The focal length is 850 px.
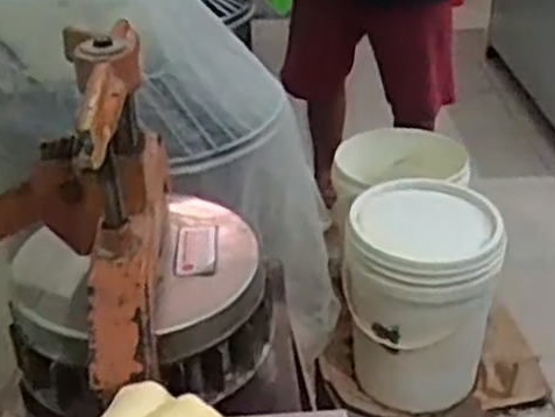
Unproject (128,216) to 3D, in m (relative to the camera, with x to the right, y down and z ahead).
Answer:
(-0.153, 0.008, 0.880)

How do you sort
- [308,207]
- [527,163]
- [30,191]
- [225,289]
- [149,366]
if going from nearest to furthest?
[149,366], [30,191], [225,289], [308,207], [527,163]

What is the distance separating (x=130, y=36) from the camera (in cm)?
90.8

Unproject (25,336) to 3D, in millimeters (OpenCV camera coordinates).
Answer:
(-273, 138, 932)

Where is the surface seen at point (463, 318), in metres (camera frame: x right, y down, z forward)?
(0.346, 0.204, 1.569)

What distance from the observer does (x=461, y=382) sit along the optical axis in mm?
1754

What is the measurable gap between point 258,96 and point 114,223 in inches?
29.45

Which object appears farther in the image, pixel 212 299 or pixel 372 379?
pixel 372 379

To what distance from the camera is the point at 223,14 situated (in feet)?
6.983

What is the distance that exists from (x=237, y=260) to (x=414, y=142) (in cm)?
86.9

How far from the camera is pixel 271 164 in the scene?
1.529 m

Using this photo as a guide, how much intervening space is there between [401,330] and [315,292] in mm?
181

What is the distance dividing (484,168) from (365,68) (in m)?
0.573

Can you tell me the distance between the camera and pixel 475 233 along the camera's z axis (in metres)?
1.738

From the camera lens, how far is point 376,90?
224.2cm

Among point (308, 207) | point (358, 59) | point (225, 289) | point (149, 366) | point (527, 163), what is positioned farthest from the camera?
point (527, 163)

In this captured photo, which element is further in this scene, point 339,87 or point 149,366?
point 339,87

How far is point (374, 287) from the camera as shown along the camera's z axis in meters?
1.571

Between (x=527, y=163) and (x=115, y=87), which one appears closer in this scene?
(x=115, y=87)

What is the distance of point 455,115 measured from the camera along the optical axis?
7.684 feet

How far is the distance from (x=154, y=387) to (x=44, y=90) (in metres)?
0.746

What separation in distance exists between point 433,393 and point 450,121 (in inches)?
34.39

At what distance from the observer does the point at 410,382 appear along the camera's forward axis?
5.745 feet
